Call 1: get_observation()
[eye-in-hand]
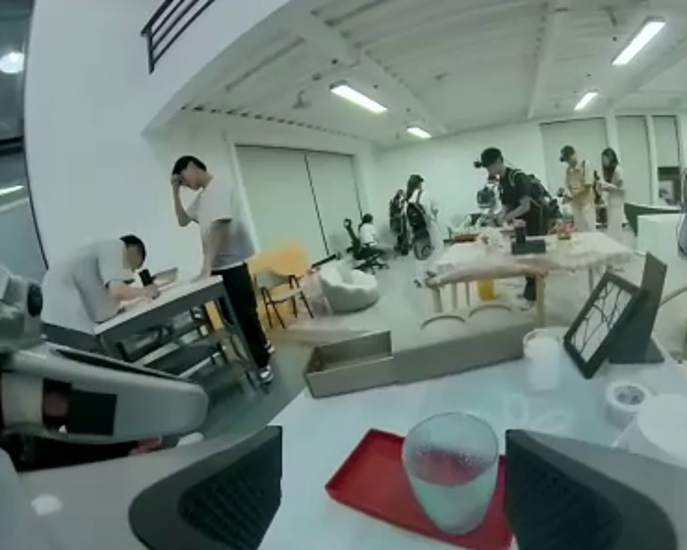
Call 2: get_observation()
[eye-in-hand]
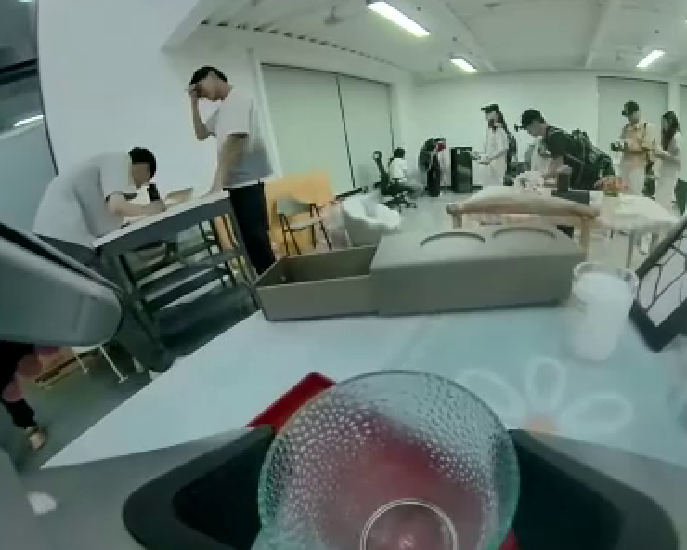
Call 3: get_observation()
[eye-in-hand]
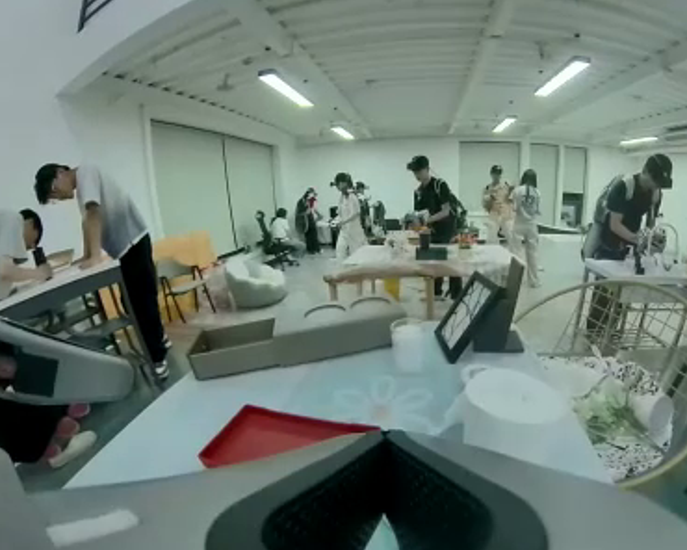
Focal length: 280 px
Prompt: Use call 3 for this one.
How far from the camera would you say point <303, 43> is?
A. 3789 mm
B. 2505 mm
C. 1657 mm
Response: B. 2505 mm

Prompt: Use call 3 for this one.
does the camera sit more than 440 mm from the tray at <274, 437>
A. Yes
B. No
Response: B. No

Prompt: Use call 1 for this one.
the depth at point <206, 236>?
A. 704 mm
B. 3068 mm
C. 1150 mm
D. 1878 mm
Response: D. 1878 mm

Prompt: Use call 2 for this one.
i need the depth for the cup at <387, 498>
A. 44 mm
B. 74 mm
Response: B. 74 mm

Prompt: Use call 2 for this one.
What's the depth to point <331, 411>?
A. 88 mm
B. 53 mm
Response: A. 88 mm

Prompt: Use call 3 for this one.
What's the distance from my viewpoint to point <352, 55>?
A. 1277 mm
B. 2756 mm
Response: B. 2756 mm

